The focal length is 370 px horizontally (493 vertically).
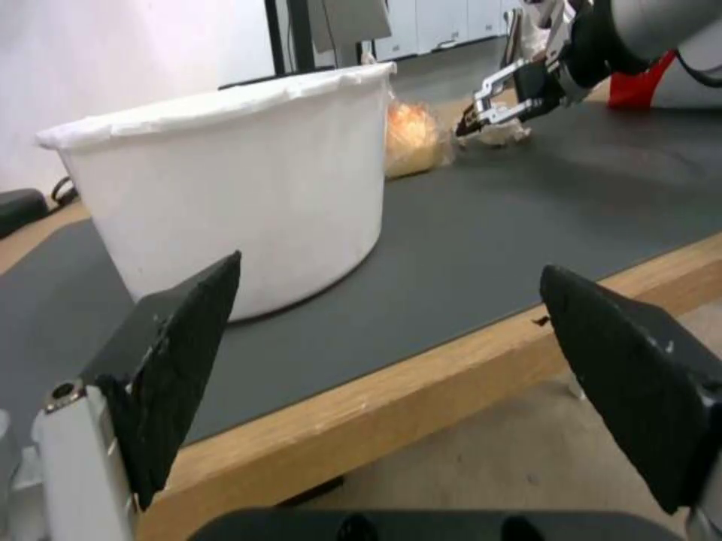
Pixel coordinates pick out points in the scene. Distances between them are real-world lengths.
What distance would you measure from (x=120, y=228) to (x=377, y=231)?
162 mm

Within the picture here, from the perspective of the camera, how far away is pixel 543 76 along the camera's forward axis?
1.298 feet

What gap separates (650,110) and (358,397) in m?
0.554

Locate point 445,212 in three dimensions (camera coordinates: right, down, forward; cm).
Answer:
(7.3, -3.8, 31.2)

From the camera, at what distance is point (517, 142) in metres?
0.459

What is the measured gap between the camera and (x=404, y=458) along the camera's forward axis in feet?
3.701

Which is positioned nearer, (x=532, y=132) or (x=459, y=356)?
(x=459, y=356)

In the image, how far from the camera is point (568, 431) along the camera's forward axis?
44.34 inches

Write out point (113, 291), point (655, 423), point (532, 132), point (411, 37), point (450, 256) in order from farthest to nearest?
point (411, 37) > point (532, 132) > point (113, 291) > point (450, 256) > point (655, 423)

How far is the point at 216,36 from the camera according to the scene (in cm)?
66.4

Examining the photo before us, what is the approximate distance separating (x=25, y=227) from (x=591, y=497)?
1295 millimetres

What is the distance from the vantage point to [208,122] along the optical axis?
0.164 metres

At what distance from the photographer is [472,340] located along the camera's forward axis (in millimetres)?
179

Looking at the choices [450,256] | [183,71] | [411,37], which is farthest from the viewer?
[411,37]

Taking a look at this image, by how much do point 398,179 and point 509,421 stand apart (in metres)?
1.002

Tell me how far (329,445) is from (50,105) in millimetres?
740

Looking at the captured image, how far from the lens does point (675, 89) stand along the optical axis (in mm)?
453

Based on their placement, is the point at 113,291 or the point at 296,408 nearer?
the point at 296,408

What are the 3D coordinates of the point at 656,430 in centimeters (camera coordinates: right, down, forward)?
(6.6, 2.7, 8.0)

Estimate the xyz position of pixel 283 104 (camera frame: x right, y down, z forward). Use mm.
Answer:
(-37, -61, 176)

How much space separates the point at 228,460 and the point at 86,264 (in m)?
0.297

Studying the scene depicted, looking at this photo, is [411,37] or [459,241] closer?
[459,241]

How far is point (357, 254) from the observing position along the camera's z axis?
0.245m
